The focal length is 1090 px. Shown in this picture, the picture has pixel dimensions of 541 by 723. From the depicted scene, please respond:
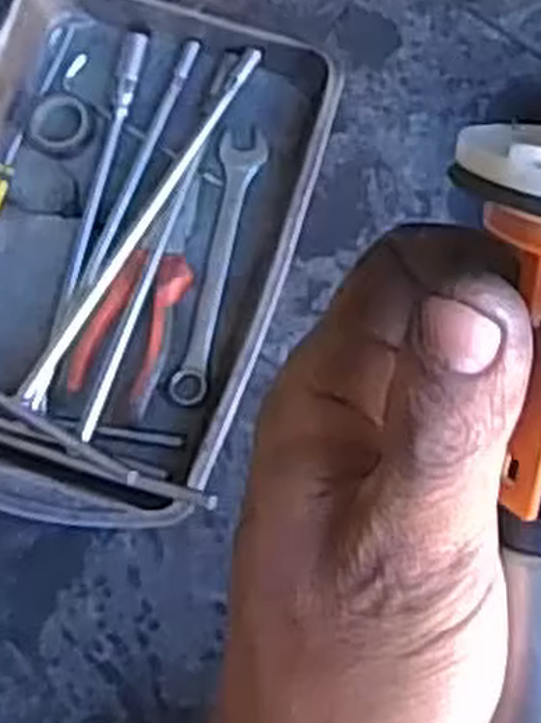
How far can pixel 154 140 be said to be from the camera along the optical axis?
776mm

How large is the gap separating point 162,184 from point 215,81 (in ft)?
0.28

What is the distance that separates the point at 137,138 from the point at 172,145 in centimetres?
2.7

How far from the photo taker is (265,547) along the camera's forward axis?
22.4cm

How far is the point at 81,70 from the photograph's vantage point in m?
0.79

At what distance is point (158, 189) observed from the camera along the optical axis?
769 mm

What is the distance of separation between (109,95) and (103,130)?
0.03 m

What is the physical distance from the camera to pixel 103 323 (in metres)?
0.75

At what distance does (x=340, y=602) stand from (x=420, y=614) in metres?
0.02

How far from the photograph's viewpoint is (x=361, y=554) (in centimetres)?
20.7

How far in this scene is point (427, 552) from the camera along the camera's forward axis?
20.0 cm

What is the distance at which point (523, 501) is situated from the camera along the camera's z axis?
20.3 centimetres

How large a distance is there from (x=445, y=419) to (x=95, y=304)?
1.901 feet

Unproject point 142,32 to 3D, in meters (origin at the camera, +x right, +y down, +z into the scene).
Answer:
(-0.093, -0.239, 0.785)

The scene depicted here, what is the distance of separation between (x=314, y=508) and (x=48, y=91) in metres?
0.64

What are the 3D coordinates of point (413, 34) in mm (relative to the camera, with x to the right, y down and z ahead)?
(105, -242, 782)

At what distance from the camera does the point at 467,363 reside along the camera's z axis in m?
0.19

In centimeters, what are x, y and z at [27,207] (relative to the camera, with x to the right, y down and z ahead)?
(-17.0, -11.0, 78.2)
